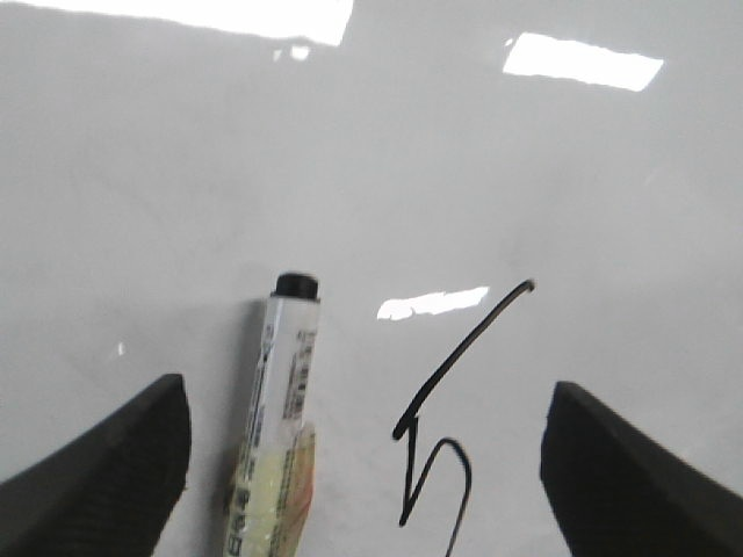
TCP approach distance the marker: 2 inches
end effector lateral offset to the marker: 1 inch to the left
